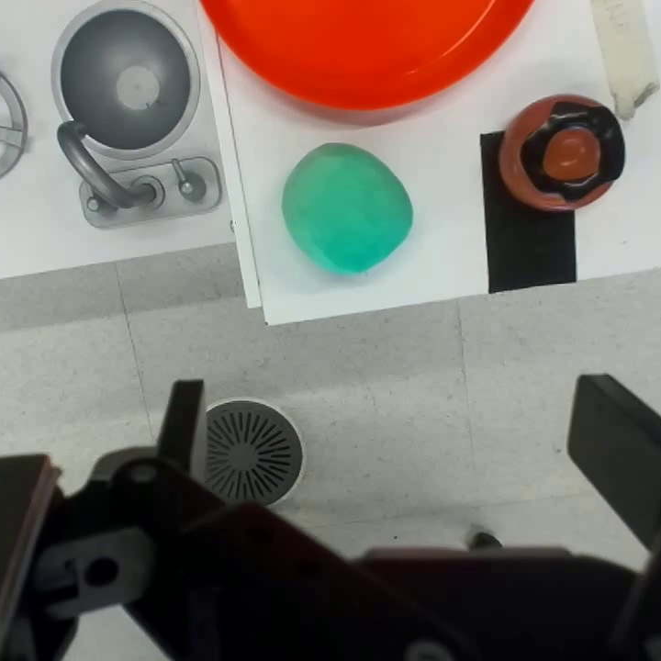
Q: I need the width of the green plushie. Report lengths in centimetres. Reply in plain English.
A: Somewhere near 6.5 centimetres.
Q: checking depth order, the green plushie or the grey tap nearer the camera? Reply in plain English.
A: The green plushie is closest.
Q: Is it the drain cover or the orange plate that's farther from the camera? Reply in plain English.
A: the drain cover
